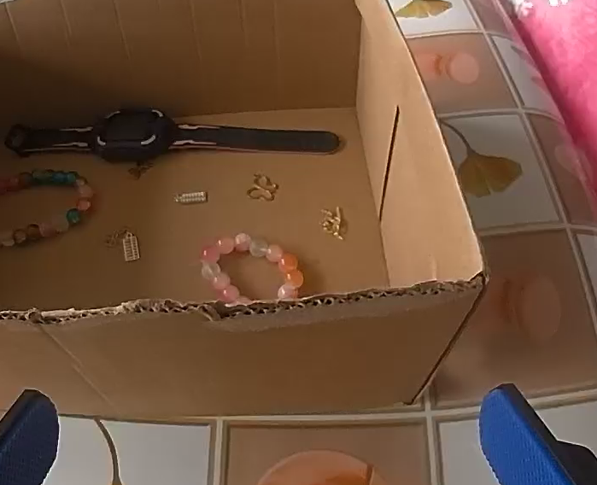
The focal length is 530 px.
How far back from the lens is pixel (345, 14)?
296 mm
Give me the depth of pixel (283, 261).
273 mm
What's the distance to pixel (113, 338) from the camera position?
155 mm
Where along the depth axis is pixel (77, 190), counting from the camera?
311 mm
